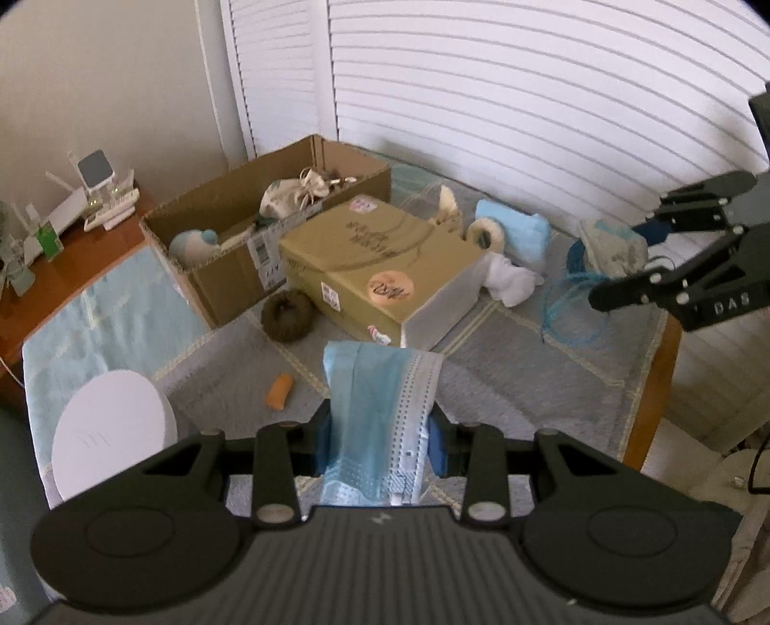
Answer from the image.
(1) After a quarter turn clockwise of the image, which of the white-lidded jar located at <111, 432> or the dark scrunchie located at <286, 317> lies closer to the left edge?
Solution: the white-lidded jar
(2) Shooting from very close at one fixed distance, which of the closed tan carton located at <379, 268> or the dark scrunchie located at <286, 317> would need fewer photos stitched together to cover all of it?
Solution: the dark scrunchie
